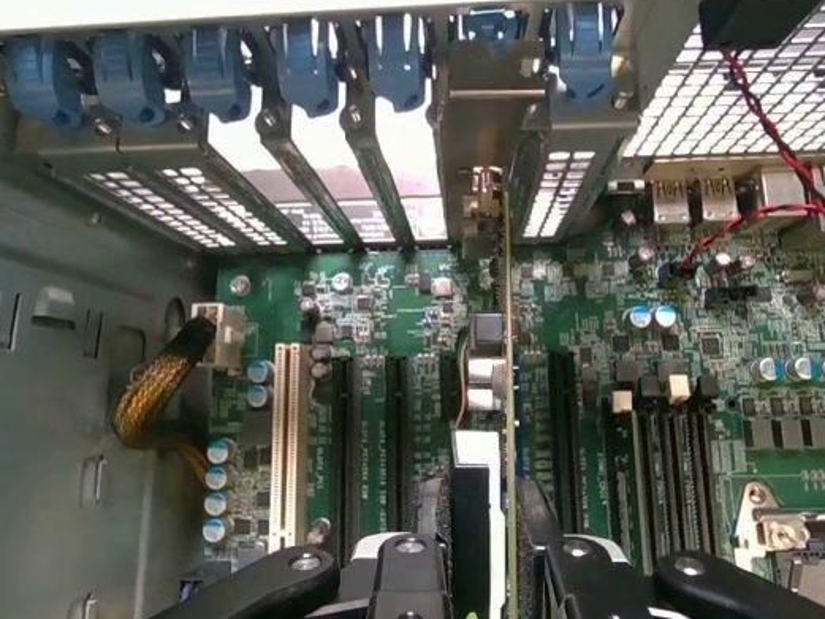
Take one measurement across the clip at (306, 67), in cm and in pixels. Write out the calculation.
Physical size ≈ 1.2 cm
Edge pixels: (277, 72), (332, 63)
Size in pixels = √((332 − 277)² + (72 − 63)²) = 56 px
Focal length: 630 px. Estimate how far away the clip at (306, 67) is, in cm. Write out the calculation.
Depth = focal length × physical size ÷ size in pixels = 630 × 1.2 ÷ 56 = 13.5 cm
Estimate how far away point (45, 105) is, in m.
0.139
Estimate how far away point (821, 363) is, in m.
0.231
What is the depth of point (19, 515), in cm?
15.2
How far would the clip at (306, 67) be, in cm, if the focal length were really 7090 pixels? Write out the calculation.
Depth = focal length × physical size ÷ size in pixels = 7090 × 1.2 ÷ 56 = 151.9 cm
